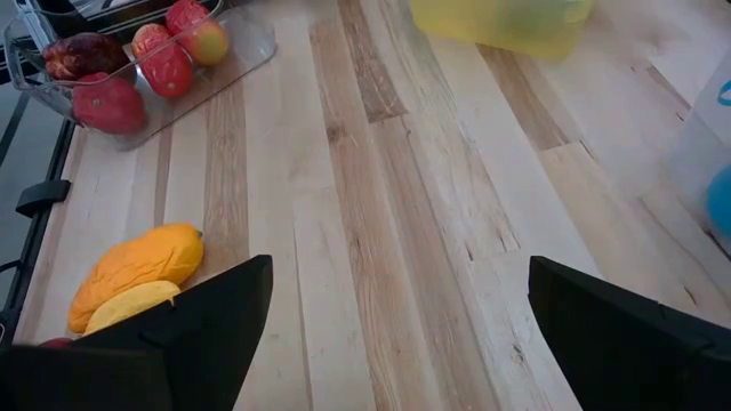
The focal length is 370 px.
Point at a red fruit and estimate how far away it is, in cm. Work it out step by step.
Position in the image: (107, 102)
Opposite edges: (109, 77), (109, 133)
Apparent size = 133 − 77 = 56 px
True size ≈ 6.0 cm
Depth = focal length × true size / apparent size = 370 × 6.0 / 56 = 39.6 cm
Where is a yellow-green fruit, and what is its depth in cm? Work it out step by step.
Position in the image: (149, 295)
Opposite edges: (89, 320), (173, 284)
Apparent size = √((173 − 89)² + (320 − 284)²) = 91 px
True size ≈ 6.5 cm
Depth = focal length × true size / apparent size = 370 × 6.5 / 91 = 26.4 cm
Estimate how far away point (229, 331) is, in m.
0.080
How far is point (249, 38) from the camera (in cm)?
48.0
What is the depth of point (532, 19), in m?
0.339
